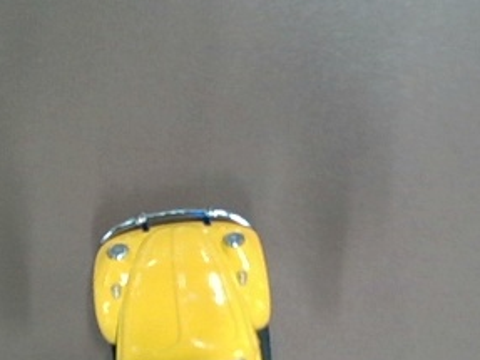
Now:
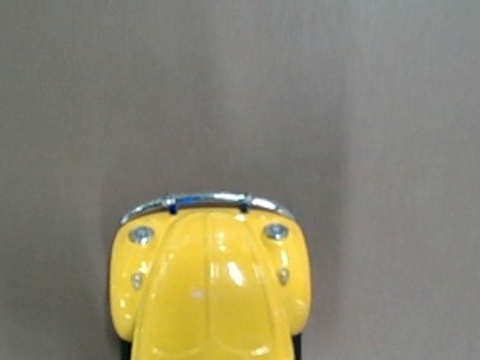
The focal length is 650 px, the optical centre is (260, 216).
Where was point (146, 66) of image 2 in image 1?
[178, 143]
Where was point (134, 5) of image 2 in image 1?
[173, 92]
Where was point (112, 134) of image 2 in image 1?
[143, 198]
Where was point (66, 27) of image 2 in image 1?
[113, 104]
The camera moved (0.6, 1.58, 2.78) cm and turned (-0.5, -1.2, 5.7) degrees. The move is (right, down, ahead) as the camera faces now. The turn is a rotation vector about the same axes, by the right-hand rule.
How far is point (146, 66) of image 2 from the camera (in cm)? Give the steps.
In image 1: (178, 143)
Lens distortion: small
Corrected for the turn = (178, 143) rotated by (0.5, 1.2, -5.7) degrees = (185, 145)
Shift in y = 145 - 66 = 79 px
Pixels from centre = 145 - 216 = -71 px
Depth = (focal length * move down - pixels from centre * move ahead) / shift = (650 * 1.58 - (-71) * 2.78) / 79 = (1027 - (-197.38)) / 79 = 1224.38 / 79 = 15.5 cm
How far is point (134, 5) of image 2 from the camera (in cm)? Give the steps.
In image 1: (173, 92)
Lens distortion: small
Corrected for the turn = (173, 92) rotated by (0.5, 1.2, -5.7) degrees = (175, 95)
Shift in y = 95 - 5 = 90 px
Pixels from centre = 95 - 216 = -121 px
Depth = (focal length * move down - pixels from centre * move ahead) / shift = (650 * 1.58 - (-121) * 2.78) / 90 = (1027 - (-336.38)) / 90 = 1363.38 / 90 = 15.1 cm
